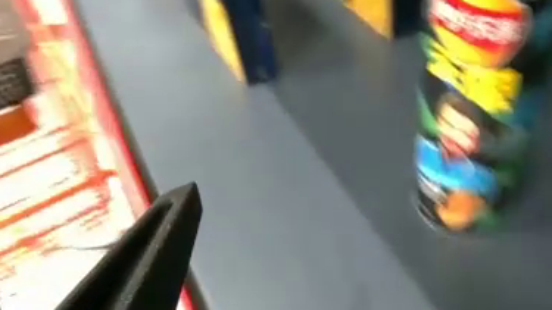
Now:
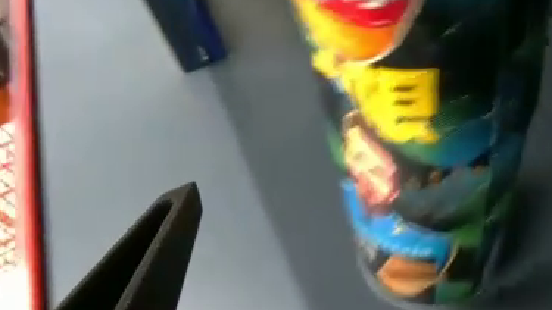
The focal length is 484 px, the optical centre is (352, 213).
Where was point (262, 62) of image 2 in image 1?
[307, 78]
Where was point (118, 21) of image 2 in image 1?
[173, 46]
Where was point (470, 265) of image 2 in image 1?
[503, 200]
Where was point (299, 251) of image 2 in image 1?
[368, 206]
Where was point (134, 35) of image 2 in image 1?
[192, 58]
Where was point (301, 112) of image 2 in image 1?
[346, 113]
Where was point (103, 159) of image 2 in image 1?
[194, 151]
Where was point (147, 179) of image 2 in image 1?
[236, 164]
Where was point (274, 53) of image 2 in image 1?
[315, 71]
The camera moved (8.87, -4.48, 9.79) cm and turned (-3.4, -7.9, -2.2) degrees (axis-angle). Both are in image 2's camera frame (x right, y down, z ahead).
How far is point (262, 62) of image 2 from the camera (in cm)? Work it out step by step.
In image 1: (307, 78)
Lens distortion: small
Without the rotation = (307, 78) rotated by (3.4, 7.9, 2.2) degrees = (380, 46)
Disparity in x = 380 - 262 = 118 px
Pixels from centre = 380 - 352 = 28 px
Depth = (focal length × move right - pixels from centre × move ahead) / disparity = (484 × 8.87 - 28 × 9.79) / 118 = (4293.08 - 274.12) / 118 = 4018.96 / 118 = 34.1 cm
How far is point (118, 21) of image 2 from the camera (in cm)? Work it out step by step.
In image 1: (173, 46)
Lens distortion: small
Without the rotation = (173, 46) rotated by (3.4, 7.9, 2.2) degrees = (249, 15)
Disparity in x = 249 - 118 = 131 px
Pixels from centre = 249 - 352 = -103 px
Depth = (focal length × move right - pixels from centre × move ahead) / disparity = (484 × 8.87 - (-103) × 9.79) / 131 = (4293.08 - (-1008.37)) / 131 = 5301.45 / 131 = 40.5 cm
